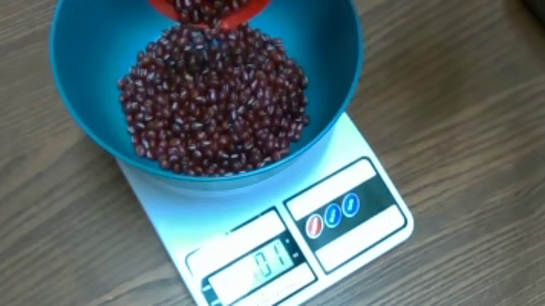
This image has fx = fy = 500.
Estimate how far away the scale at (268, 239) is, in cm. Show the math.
Physical size ≈ 15.0 cm
Opposite edges: (172, 257), (368, 147)
Size in the image = √((368 - 172)² + (257 - 147)²) = 225 px
Depth = focal length · physical size / size in the image = 500 · 15.0 / 225 = 33.3 cm
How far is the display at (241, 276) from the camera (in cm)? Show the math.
Physical size ≈ 5.2 cm
Opposite edges: (216, 292), (287, 250)
Size in the image = √((287 - 216)² + (292 - 250)²) = 82 px
Depth = focal length · physical size / size in the image = 500 · 5.2 / 82 = 31.7 cm
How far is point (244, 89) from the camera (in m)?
0.32
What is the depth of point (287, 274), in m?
0.32
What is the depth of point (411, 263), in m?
0.34
